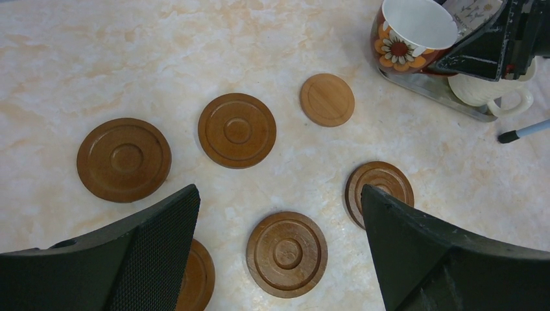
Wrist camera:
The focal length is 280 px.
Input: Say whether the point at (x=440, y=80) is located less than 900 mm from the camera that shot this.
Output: Yes.
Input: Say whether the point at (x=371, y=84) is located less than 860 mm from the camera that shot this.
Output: Yes.
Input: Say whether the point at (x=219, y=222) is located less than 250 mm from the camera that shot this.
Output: No.
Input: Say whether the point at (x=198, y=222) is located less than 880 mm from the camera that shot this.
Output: Yes.
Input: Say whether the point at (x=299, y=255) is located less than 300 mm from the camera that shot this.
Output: No.
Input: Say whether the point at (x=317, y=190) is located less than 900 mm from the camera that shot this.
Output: Yes.
